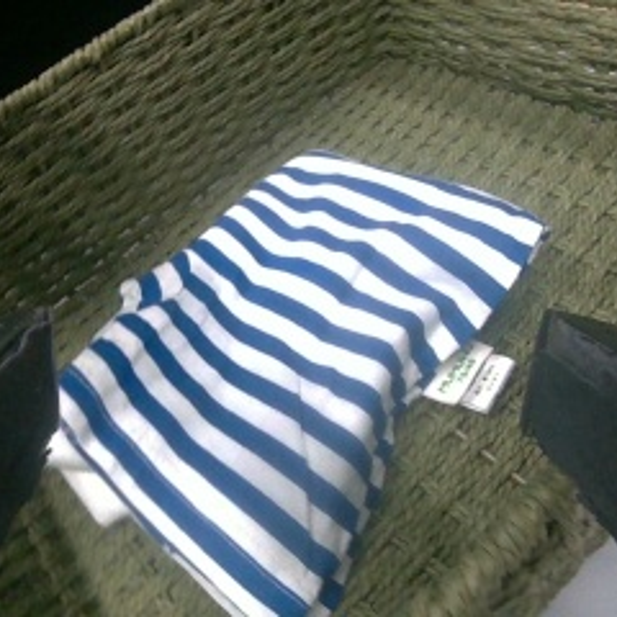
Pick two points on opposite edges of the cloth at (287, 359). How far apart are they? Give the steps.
True span ≈ 12.4 cm
Endpoints: (140, 276), (395, 421)
Span in pixels = √((395 − 140)² + (421 − 276)²) = 293 px
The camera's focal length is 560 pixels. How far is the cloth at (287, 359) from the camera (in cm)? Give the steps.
Depth = focal length × true span / span in pixels = 560 × 12.4 / 293 = 23.7 cm
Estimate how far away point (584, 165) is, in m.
0.267
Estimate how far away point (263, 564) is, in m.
0.180
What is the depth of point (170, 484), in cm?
20.0
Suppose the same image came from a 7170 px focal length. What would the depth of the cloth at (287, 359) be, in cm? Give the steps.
Depth = focal length × true span / span in pixels = 7170 × 12.4 / 293 = 303.4 cm
